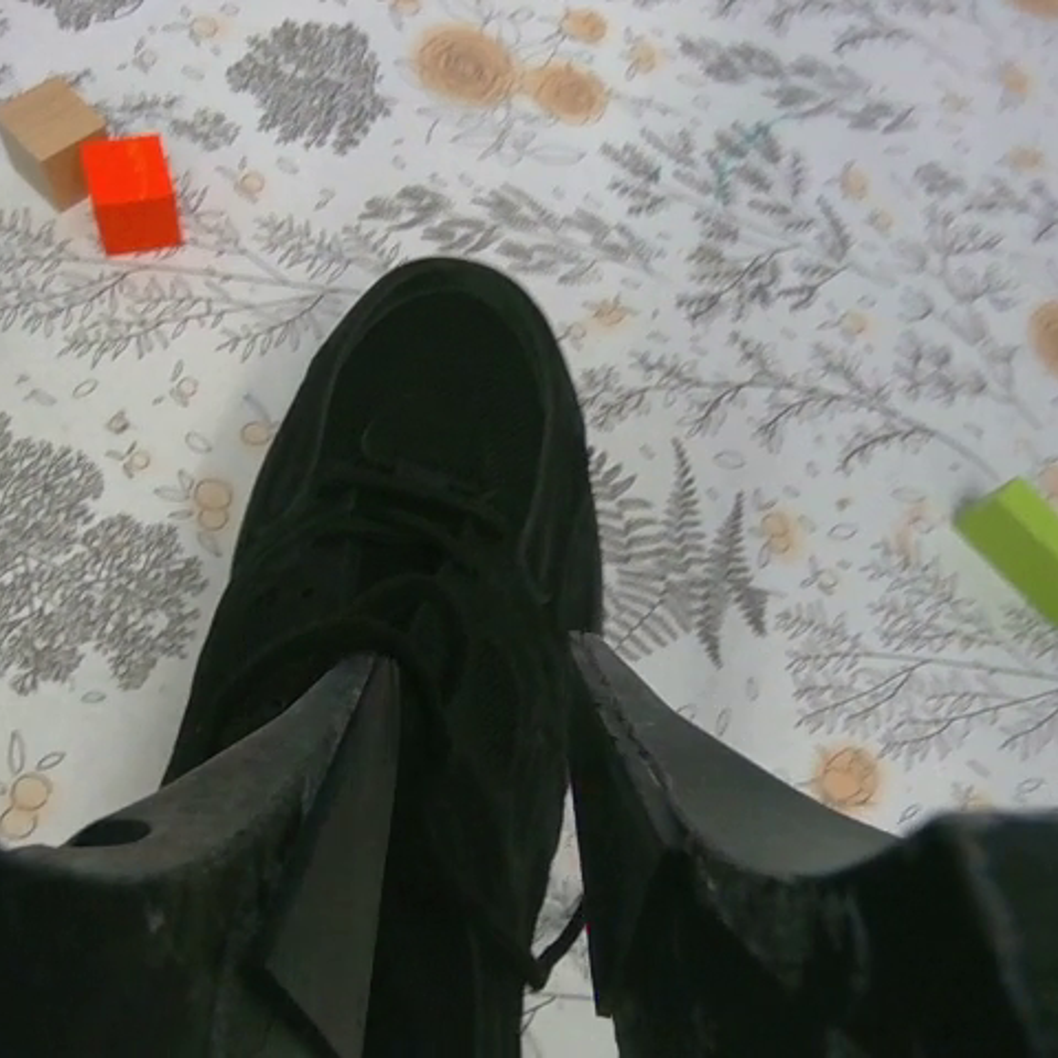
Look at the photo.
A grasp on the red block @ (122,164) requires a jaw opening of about 2.3 cm.
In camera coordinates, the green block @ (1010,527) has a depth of 31.5 cm.
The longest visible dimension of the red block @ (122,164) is 3.3 cm.
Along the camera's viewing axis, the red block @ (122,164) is 29.2 cm out.
